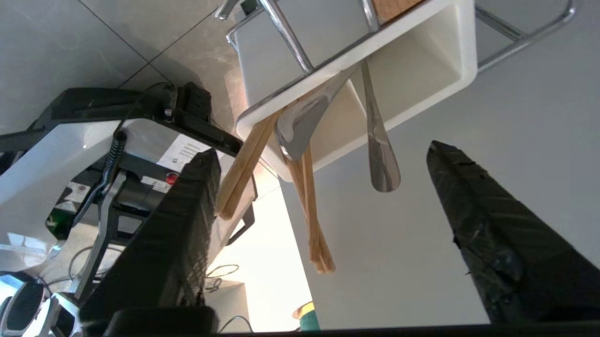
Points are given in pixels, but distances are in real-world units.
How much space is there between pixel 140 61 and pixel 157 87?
0.198 meters

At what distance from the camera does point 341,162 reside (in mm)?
251

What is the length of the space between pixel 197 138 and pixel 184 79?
0.254 metres

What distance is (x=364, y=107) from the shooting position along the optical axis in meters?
0.229

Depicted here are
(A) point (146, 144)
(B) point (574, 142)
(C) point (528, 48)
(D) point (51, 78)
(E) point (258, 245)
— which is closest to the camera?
(B) point (574, 142)

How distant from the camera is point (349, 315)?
0.627ft

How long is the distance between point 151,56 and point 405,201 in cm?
72.0

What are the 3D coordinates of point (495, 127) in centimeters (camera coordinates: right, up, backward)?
(13.7, 3.2, -21.0)

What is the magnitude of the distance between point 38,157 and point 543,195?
738 millimetres

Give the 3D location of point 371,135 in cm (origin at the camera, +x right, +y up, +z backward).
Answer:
(5.1, 2.6, -21.2)

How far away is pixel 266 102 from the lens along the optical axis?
0.635 ft

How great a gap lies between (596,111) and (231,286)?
5.212 ft

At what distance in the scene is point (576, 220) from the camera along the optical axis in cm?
16.1

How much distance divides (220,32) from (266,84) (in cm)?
58.4

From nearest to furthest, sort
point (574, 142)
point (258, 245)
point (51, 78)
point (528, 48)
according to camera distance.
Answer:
point (574, 142), point (528, 48), point (51, 78), point (258, 245)

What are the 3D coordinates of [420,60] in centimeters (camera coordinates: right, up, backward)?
(9.3, 8.5, -23.0)

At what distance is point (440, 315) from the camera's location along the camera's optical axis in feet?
0.545

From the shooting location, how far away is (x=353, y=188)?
23.3 centimetres

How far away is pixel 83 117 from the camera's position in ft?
1.759

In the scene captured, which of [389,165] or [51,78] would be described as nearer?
[389,165]

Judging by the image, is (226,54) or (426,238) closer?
(426,238)

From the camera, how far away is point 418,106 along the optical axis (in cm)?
22.0
